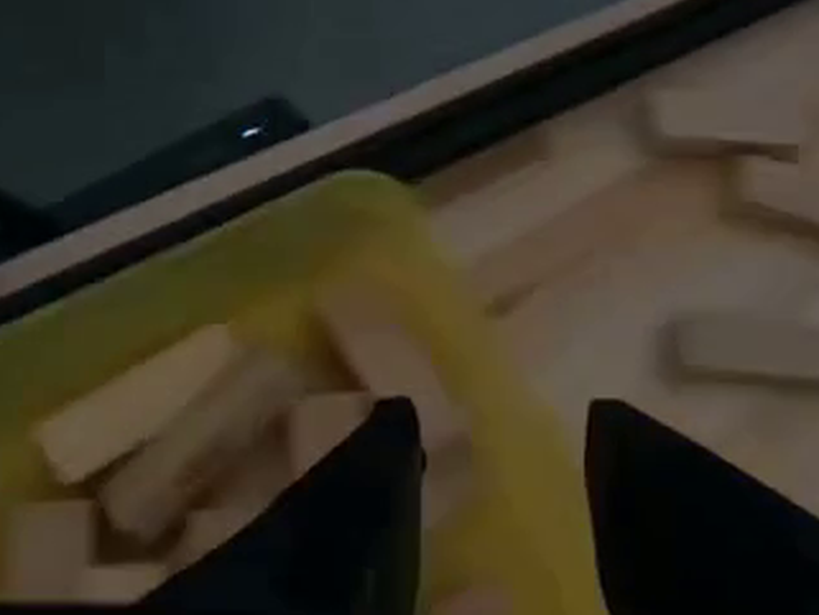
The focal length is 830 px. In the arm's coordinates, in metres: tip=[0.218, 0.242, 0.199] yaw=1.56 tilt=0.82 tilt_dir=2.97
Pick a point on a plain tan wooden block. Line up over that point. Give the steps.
Plain tan wooden block: pixel (110, 422)
Where the gripper would land: (370, 606)
Offset right in the image ≈ -0.093 m
Offset up in the image ≈ 0.055 m
Image right, in the arm's axes = (cos(yaw), sin(yaw)) = (cos(1.56), sin(1.56)) = (0.011, 1.000)
Image up, in the arm's axes = (-sin(yaw), cos(yaw)) = (-1.000, 0.011)
Move = offset right · image right + offset up · image up = -0.093 · (0.011, 1.000) + 0.055 · (-1.000, 0.011) = (-0.056, -0.092) m
Target = tip + move = (0.218, 0.242) + (-0.056, -0.092) = (0.162, 0.150) m
Length of the move = √((-0.056)² + (-0.092)²) = 0.108 m
Lined up before the move (within 0.02 m)? 0.108 ≥ 0.02, so no
